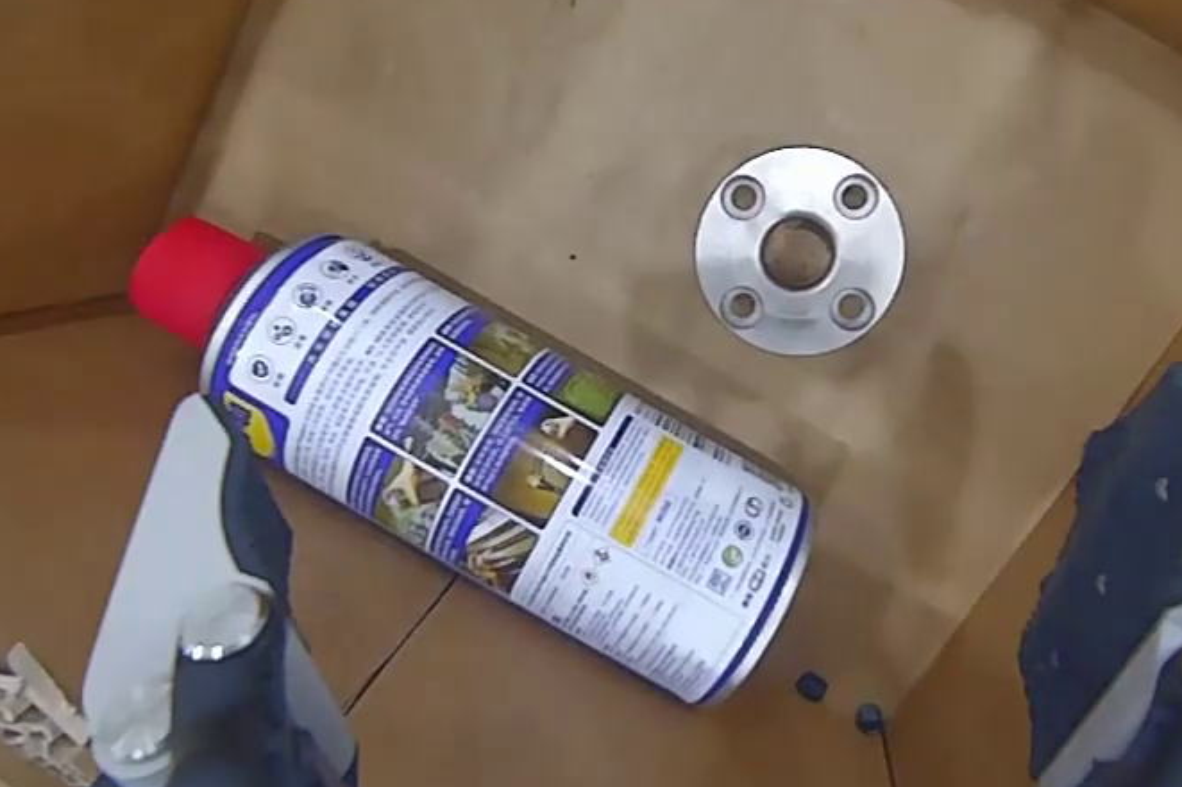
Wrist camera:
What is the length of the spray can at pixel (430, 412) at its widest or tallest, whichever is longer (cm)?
19.2 centimetres

